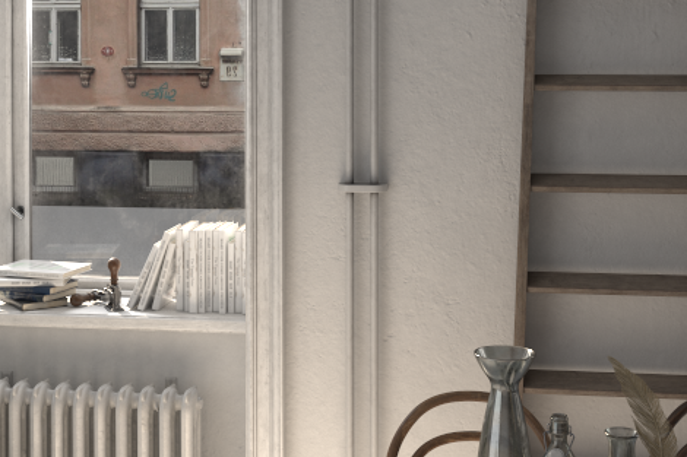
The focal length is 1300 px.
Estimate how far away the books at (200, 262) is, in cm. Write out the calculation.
Opposite edges: (202, 222), (197, 313)
True size ≈ 27.0 cm
Size in pixels = √((202 − 197)² + (313 − 222)²) = 91 px
Depth = focal length × true size / size in pixels = 1300 × 27.0 / 91 = 385.7 cm
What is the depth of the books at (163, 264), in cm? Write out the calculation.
Opposite edges: (180, 224), (153, 309)
True size ≈ 26.8 cm
Size in pixels = √((180 − 153)² + (309 − 224)²) = 89 px
Depth = focal length × true size / size in pixels = 1300 × 26.8 / 89 = 391.5 cm
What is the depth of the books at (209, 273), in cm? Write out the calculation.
Opposite edges: (208, 222), (203, 313)
True size ≈ 27.4 cm
Size in pixels = √((208 − 203)² + (313 − 222)²) = 91 px
Depth = focal length × true size / size in pixels = 1300 × 27.4 / 91 = 391.4 cm
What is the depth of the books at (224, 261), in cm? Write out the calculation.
Opposite edges: (225, 221), (222, 313)
True size ≈ 27.5 cm
Size in pixels = √((225 − 222)² + (313 − 221)²) = 92 px
Depth = focal length × true size / size in pixels = 1300 × 27.5 / 92 = 388.6 cm
